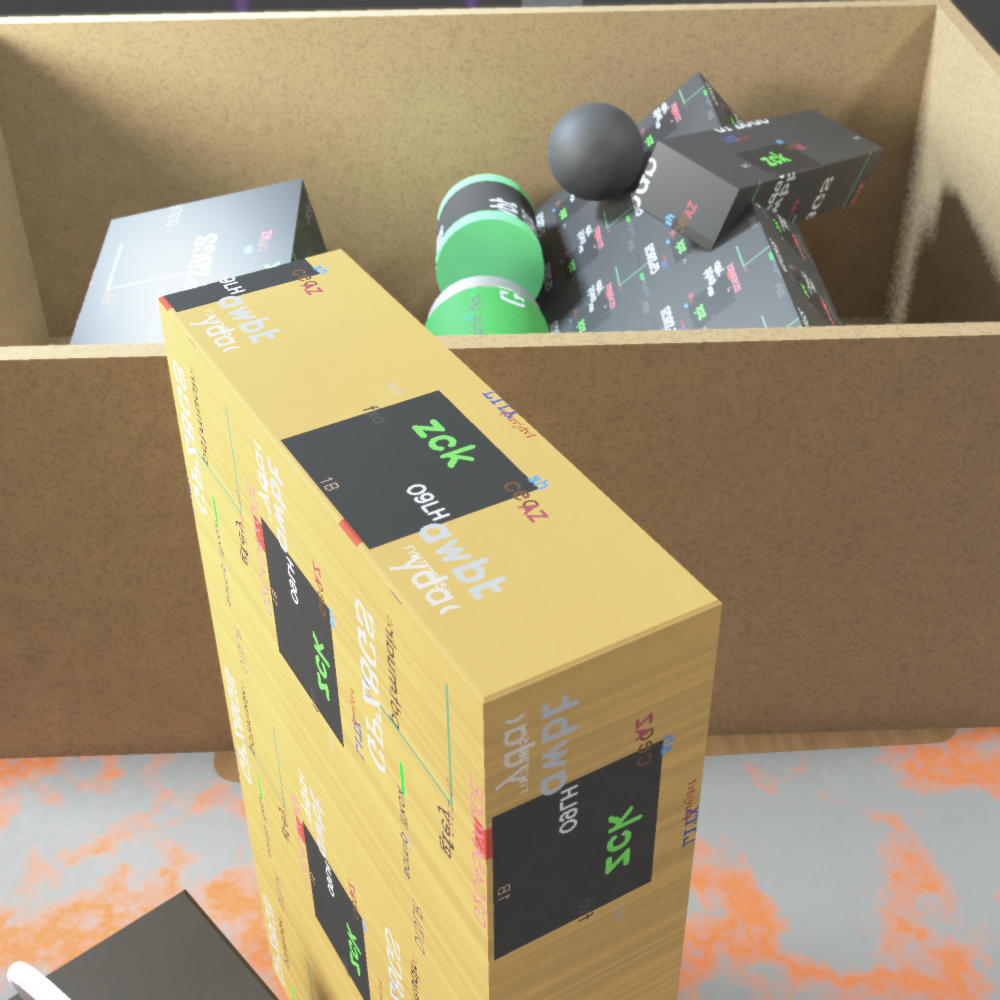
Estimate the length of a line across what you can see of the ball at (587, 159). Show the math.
Physical span ~ 5.4 cm
Endpoints: (561, 186), (629, 117)
Apparent span = sqrt((629 - 561)**2 + (186 - 117)**2) = 97 px
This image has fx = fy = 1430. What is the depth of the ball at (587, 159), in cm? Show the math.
Distance from the camera = focal length * physical span / apparent span = 1430 * 5.4 / 97 = 79.6 cm
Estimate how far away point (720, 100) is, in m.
0.86
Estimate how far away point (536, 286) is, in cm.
80.1
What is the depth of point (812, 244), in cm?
96.6
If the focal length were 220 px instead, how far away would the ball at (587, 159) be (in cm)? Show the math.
Distance from the camera = focal length * physical span / apparent span = 220 * 5.4 / 97 = 12.2 cm
